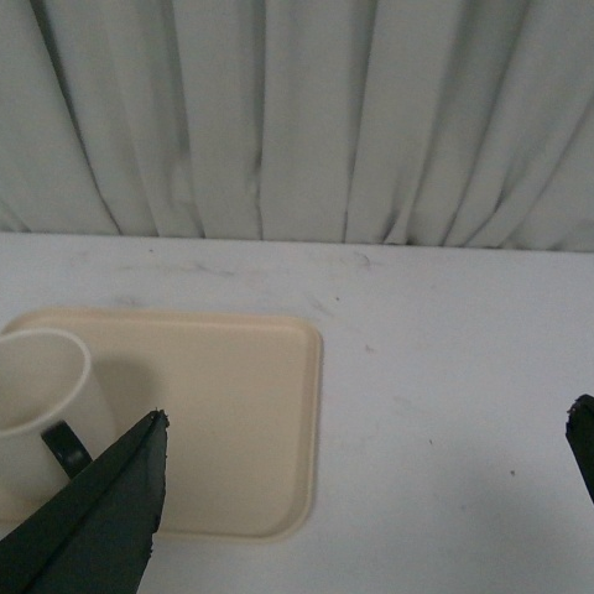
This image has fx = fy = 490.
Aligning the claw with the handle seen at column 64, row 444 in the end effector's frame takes 157 mm left and 155 mm down.
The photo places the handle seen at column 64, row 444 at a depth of 299 mm.
